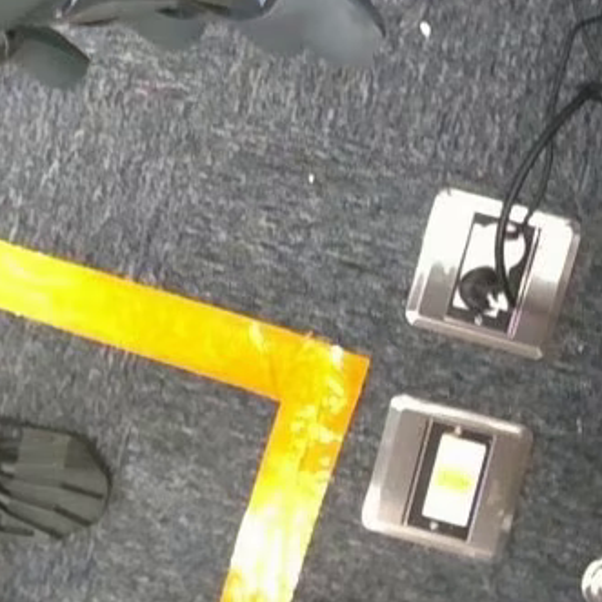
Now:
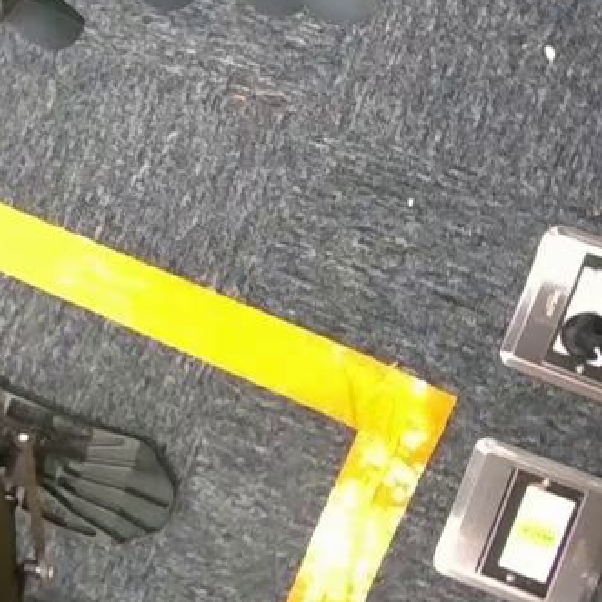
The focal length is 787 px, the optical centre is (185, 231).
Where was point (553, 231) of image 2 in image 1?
[443, 195]
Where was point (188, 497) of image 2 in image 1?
[122, 487]
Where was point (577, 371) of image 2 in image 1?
[476, 323]
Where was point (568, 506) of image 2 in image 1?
[479, 451]
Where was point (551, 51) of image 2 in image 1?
[427, 28]
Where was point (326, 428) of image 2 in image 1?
[250, 403]
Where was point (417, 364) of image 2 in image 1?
[330, 332]
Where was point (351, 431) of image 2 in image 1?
[274, 404]
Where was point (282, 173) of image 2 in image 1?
[188, 161]
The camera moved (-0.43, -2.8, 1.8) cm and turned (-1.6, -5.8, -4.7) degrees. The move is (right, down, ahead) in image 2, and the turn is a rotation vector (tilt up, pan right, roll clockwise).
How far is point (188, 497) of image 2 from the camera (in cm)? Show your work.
In image 1: (122, 487)
Lens distortion: small
With the camera's turn undone = (122, 487) rotated by (1.6, 5.8, 4.7) degrees = (182, 459)
Shift in y = 459 - 497 = -38 px
Pixels from centre = 459 - 231 = 228 px
Depth = (focal length × move down - pixels from centre × move ahead) / shift = (787 × (-2.8) - 228 × 1.8) / (-38) = (-2203.6 - 410.4) / (-38) = -2614 / (-38) = 68.8 cm
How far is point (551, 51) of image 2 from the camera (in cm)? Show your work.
In image 1: (427, 28)
Lens distortion: small
With the camera's turn undone = (427, 28) rotated by (1.6, 5.8, 4.7) degrees = (537, 21)
Shift in y = 21 - 51 = -30 px
Pixels from centre = 21 - 231 = -210 px
Depth = (focal length × move down - pixels from centre × move ahead) / shift = (787 × (-2.8) - (-210) × 1.8) / (-30) = (-2203.6 - (-378)) / (-30) = -1825.6 / (-30) = 60.9 cm
